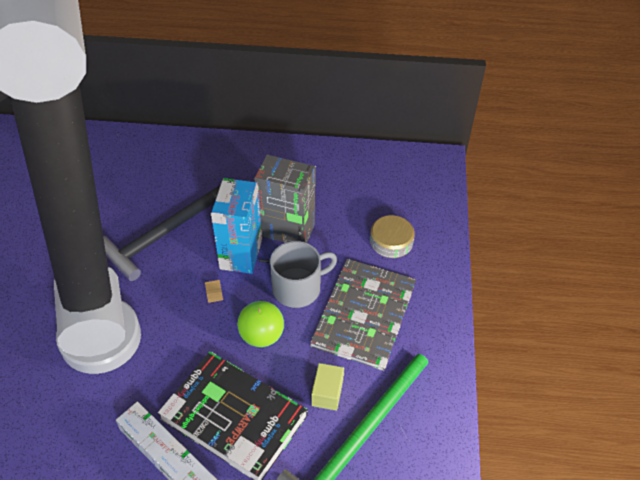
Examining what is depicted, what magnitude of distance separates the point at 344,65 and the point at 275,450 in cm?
78.1

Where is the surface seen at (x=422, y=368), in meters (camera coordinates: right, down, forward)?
(0.176, 0.220, 1.301)

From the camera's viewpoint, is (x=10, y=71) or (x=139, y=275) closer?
(x=10, y=71)

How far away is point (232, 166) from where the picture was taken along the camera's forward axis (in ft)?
5.313

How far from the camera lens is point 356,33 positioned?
300.9 centimetres

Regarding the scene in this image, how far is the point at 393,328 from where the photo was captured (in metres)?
1.358

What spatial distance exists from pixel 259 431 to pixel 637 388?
1.265m

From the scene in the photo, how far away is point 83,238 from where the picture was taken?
3.559 ft

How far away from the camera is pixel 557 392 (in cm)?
203.6

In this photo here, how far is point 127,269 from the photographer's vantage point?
4.645 feet

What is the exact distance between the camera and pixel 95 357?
1288 mm

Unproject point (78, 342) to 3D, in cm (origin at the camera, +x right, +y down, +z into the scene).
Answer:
(-39.4, 16.7, 123.9)

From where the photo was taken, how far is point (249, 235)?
1.361m

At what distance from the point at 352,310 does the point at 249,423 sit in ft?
0.941

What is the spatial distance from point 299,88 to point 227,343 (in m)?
0.579

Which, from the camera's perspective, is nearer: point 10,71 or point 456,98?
point 10,71

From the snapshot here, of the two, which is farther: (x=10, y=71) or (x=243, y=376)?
(x=243, y=376)
